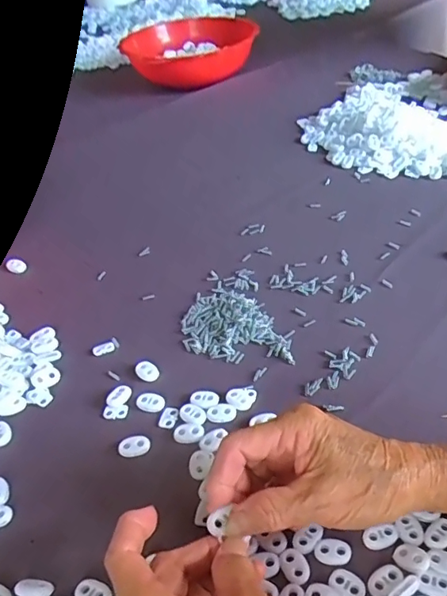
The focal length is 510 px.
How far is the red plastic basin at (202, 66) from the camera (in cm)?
92.2
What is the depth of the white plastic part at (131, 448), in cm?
38.2
